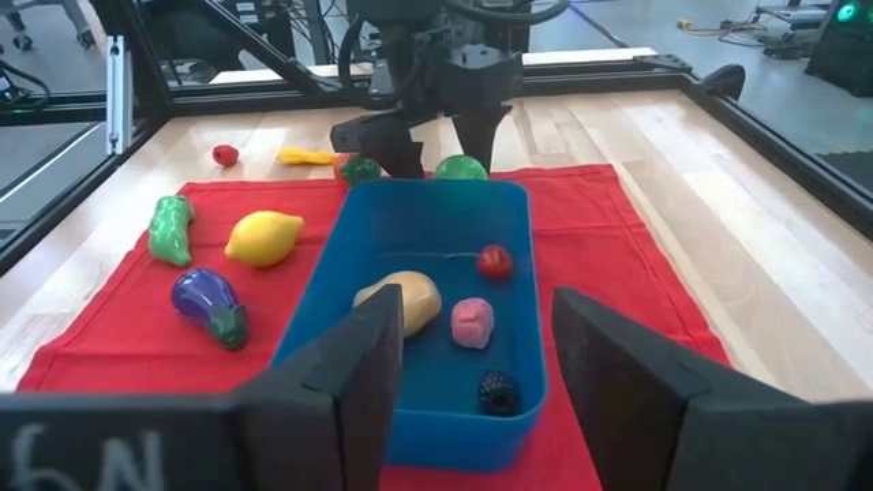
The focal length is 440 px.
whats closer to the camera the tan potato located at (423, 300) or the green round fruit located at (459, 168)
The tan potato is the nearer one.

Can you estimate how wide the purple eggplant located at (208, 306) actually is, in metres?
Something like 0.031 metres.

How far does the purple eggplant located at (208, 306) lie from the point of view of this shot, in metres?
The purple eggplant located at (208, 306) sits about 0.293 metres away.

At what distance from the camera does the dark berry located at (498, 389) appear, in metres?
About 0.243 metres.

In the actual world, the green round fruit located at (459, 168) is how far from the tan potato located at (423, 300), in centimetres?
They're about 14.3 centimetres apart.

